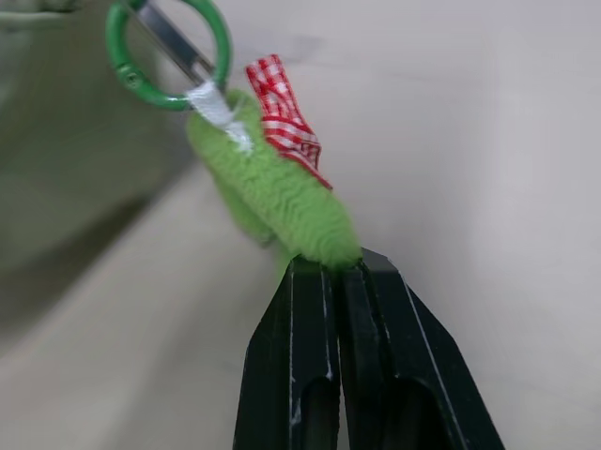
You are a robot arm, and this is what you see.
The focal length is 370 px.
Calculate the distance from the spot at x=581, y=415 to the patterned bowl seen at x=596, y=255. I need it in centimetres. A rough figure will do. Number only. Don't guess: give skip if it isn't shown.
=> skip
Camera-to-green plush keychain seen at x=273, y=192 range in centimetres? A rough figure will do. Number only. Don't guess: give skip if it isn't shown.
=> 9
